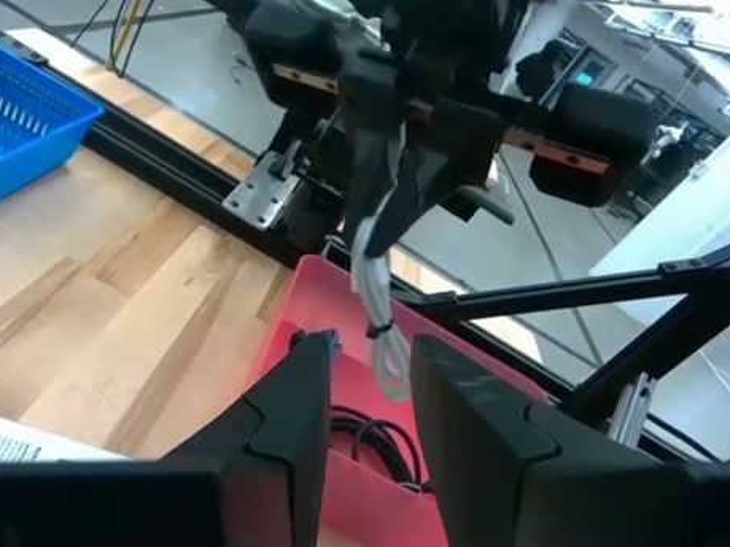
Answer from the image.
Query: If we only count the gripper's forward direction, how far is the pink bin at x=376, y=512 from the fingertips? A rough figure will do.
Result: 6 inches.
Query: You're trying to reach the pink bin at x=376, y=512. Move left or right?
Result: Right.
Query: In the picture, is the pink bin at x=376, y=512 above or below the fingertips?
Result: Below.
